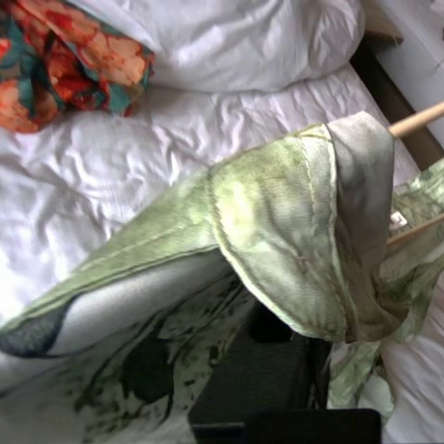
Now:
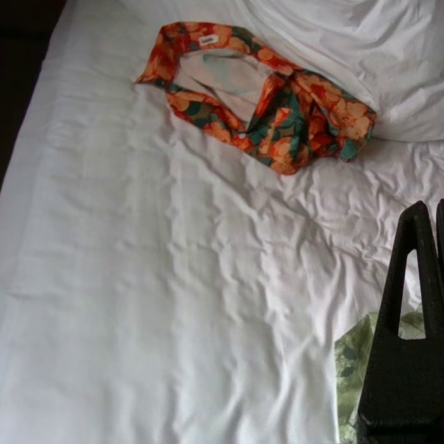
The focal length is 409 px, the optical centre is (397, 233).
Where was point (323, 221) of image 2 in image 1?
[88, 189]
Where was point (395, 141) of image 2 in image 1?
[194, 92]
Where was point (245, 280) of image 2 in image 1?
out of view
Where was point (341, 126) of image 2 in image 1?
[102, 67]
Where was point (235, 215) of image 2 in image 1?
out of view
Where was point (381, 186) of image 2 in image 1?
[174, 144]
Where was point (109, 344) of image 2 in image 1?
out of view
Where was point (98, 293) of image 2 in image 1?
out of view
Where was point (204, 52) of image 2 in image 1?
out of view
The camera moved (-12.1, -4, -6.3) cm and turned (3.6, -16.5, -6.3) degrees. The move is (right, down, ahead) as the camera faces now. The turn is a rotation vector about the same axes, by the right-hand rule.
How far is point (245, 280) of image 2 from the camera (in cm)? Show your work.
In image 1: out of view, so can't triangulate
Estimated depth ≈ 63.1 cm
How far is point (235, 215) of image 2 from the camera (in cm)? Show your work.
In image 1: out of view, so can't triangulate
Estimated depth ≈ 69.1 cm
